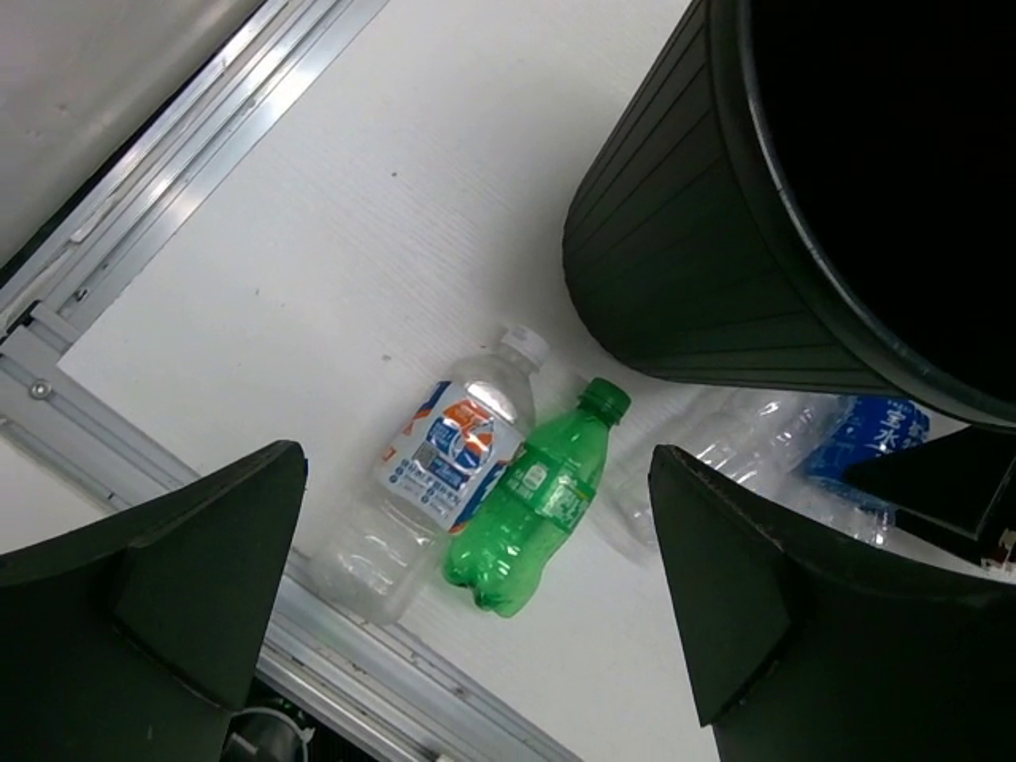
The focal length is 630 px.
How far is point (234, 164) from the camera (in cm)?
40.8
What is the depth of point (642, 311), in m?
0.327
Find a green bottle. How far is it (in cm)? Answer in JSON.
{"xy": [534, 508], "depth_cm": 37.1}
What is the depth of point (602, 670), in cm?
43.4
